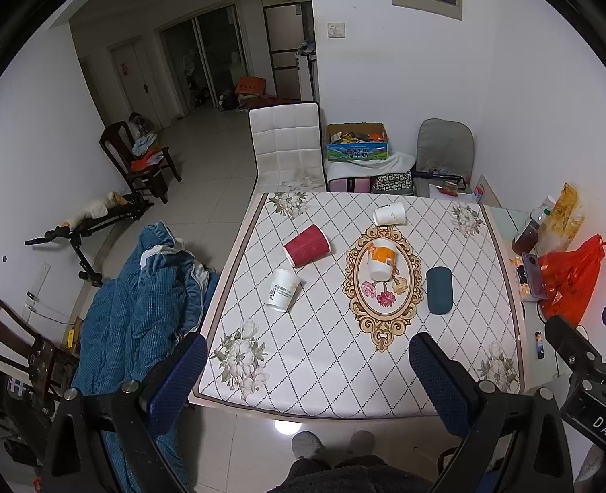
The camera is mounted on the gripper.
Prompt: Q: distance between pixel <373, 451> and the table at pixel <328, 370>, in cm?
Response: 79.8 cm

Prompt: What's the distance to the table at pixel <328, 370> from the camera position, in cm?
Response: 48.0 cm

Prompt: Ranking pixel <395, 287> and pixel <373, 451> by distance from the camera, which comes out farther?
Response: Pixel <373, 451>

Prompt: How far does pixel <507, 232> lie from the point of view of this shot, in cm?
Response: 66.0 cm

Prompt: Work out how far pixel <411, 232> is from the camera's viewpoint. Give it in cm.
Response: 69.7 cm

Prompt: What distance separates pixel <507, 232> from pixel <195, 97>, in cm?
Response: 514.7 cm

Prompt: Of pixel <195, 97> and pixel <285, 147>, is the latter farther from the camera? Yes or no?
Response: No

